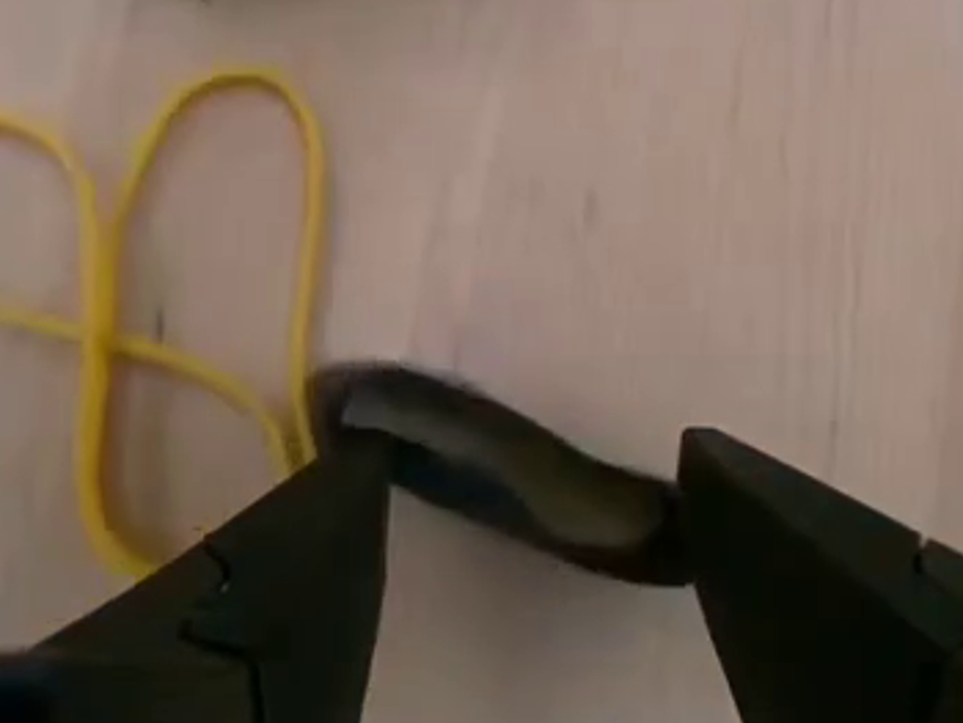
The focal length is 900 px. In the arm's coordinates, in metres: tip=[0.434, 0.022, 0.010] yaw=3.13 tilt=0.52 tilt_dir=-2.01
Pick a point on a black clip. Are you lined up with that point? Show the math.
Black clip: at (507, 468)
Going straight down, the gripper lands at: (527, 464)
Offset right in the picture: about -0.003 m
Offset up in the picture: about -0.001 m
Picture right, in the arm's axes = (cos(yaw), sin(yaw)) = (cos(3.13), sin(3.13)) = (-1.000, 0.012)
Picture up, in the arm's axes = (-sin(yaw), cos(yaw)) = (-0.012, -1.000)
Move = offset right * picture right + offset up * picture up = -0.003 * (-1.000, 0.012) + (-0.001) * (-0.012, -1.000) = (0.003, 0.001) m
New position = tip + move = (0.434, 0.022) + (0.003, 0.001) = (0.437, 0.023) m
Length of the move = sqrt(0.003^2 + 0.001^2) = 0.003 m
Lined up (within 0.02 m)? 0.003 < 0.02, so yes
